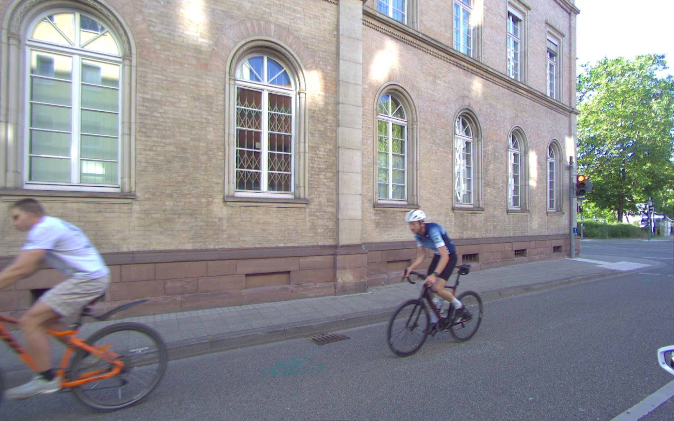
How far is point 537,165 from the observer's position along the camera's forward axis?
13021mm

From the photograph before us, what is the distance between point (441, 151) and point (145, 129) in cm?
709

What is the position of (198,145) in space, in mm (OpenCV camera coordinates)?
(-2351, -1086, 5763)

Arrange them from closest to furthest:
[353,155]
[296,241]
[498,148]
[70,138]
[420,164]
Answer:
[70,138], [296,241], [353,155], [420,164], [498,148]

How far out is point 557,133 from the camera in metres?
14.2

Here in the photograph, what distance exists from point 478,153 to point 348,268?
624 centimetres

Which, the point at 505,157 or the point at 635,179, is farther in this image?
the point at 635,179

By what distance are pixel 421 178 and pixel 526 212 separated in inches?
231

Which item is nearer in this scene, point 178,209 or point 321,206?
point 178,209

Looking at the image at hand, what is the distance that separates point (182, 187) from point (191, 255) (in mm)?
1073

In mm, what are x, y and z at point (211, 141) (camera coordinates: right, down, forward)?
(-2179, -1159, 5866)

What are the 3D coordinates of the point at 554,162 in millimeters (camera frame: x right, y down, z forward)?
(8853, -1995, 14242)

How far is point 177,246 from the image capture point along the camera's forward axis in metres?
5.57

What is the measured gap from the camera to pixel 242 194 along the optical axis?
616 centimetres

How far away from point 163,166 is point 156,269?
157 cm

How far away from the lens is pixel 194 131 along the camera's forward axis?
5.73 m

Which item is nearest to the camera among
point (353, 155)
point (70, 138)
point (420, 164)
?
point (70, 138)

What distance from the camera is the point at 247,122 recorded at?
6.63 m

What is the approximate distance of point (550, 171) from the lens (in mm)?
14290

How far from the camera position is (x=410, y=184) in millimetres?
8809

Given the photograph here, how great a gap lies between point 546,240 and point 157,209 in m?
13.4

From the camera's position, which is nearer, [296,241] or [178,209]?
[178,209]

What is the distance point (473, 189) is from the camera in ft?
34.7
